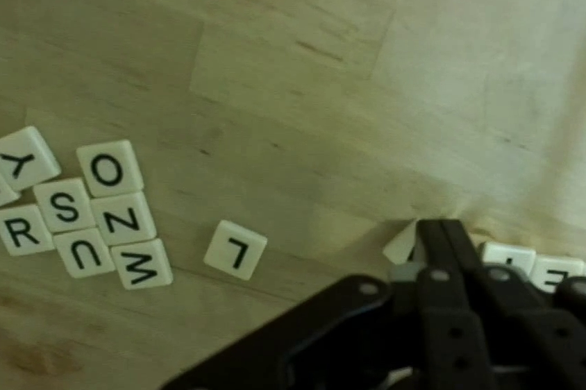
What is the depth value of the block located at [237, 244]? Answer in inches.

About 7.4 inches

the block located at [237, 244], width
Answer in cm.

About 1.8 centimetres

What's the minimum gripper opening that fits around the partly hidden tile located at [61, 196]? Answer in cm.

About 1.8 centimetres

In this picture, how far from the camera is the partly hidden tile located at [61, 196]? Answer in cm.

About 18.0 centimetres

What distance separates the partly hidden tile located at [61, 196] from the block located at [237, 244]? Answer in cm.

About 6.4 centimetres

